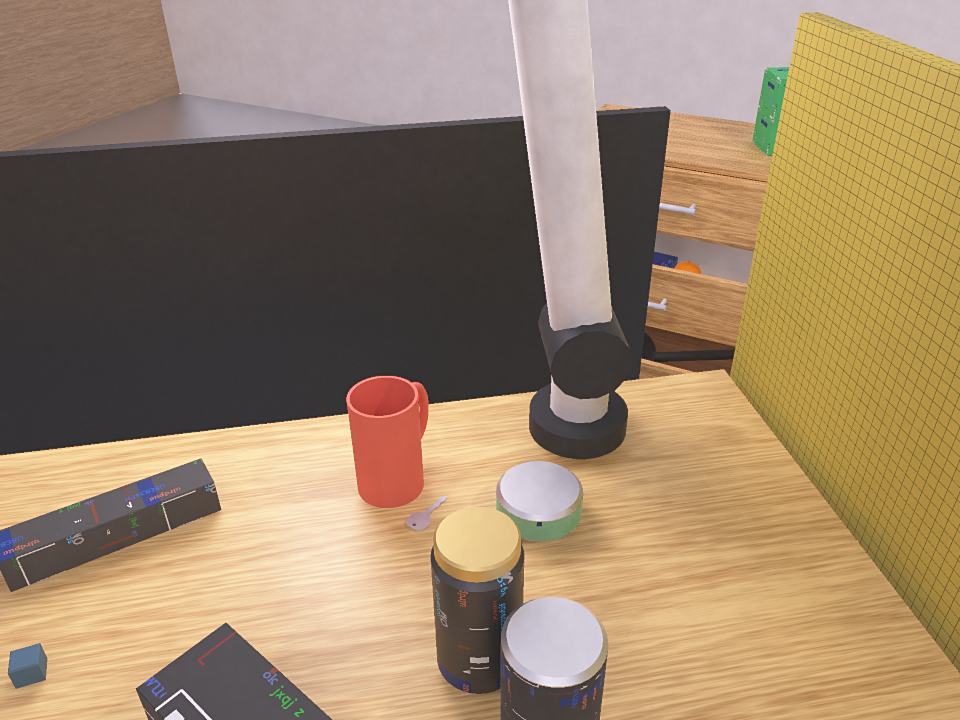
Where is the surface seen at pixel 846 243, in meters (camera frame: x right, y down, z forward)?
(0.347, -0.110, 0.770)

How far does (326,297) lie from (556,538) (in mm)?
565

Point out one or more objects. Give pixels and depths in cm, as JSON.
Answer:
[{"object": "can", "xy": [552, 661], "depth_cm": 54.2}]

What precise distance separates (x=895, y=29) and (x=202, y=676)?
3242mm

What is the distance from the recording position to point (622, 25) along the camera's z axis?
11.125 ft

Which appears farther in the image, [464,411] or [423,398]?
[464,411]

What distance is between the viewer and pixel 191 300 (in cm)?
114.6

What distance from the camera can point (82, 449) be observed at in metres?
0.904

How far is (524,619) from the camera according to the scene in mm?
571

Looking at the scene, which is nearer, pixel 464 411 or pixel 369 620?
pixel 369 620

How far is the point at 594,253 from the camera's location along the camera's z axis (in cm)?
77.0

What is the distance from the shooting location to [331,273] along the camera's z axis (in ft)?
3.813

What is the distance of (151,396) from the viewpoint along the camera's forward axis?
3.996 ft

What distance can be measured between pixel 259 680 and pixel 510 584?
0.637ft

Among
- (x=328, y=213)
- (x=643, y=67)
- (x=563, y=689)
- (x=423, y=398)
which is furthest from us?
(x=643, y=67)

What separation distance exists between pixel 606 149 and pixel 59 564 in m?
0.836

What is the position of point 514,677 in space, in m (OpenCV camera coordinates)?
(0.023, 0.213, 0.547)

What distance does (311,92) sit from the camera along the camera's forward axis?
4310 millimetres
